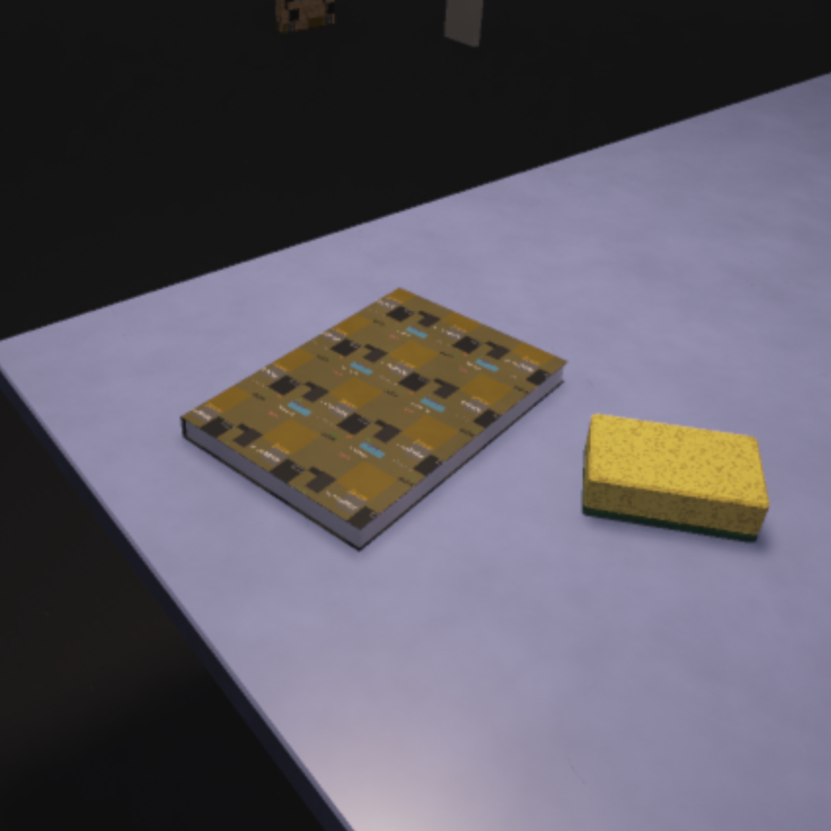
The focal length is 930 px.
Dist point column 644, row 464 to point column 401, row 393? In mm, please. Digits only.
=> 169
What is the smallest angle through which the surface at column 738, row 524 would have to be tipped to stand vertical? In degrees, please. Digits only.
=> 1
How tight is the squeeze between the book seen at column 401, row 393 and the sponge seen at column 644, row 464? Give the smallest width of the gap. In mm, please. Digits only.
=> 51
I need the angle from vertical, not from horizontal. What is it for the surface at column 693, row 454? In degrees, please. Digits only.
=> 90
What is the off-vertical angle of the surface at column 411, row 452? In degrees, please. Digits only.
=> 90
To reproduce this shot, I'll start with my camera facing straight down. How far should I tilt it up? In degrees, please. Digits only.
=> 52
